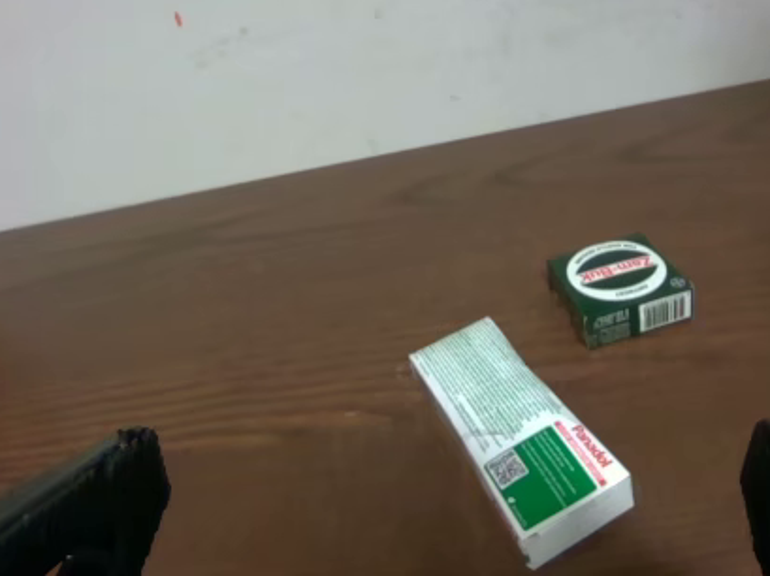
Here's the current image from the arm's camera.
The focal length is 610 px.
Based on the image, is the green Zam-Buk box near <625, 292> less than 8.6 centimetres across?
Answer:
yes
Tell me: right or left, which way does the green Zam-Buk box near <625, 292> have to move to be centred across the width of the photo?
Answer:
left
